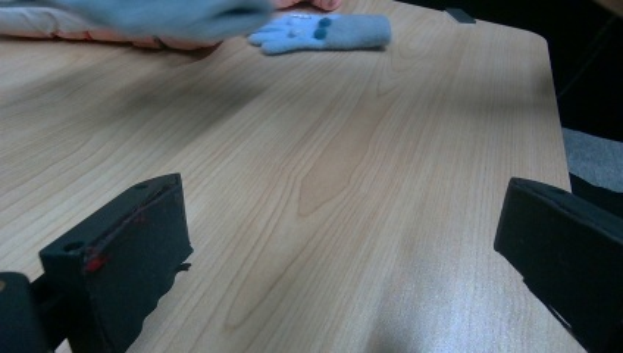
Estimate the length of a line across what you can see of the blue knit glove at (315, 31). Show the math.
Real size ≈ 12.6 cm
Edge pixels: (250, 35), (389, 27)
Size in the image = sqrt((389 - 250)^2 + (35 - 27)^2) = 139 px
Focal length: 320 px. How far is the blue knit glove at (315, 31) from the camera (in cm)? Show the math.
Distance = focal length * real size / size in the image = 320 * 12.6 / 139 = 29.0 cm
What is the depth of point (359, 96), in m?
0.235
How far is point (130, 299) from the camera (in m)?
0.066
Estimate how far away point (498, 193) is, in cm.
17.5
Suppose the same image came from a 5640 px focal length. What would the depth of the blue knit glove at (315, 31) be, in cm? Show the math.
Distance = focal length * real size / size in the image = 5640 * 12.6 / 139 = 511.3 cm
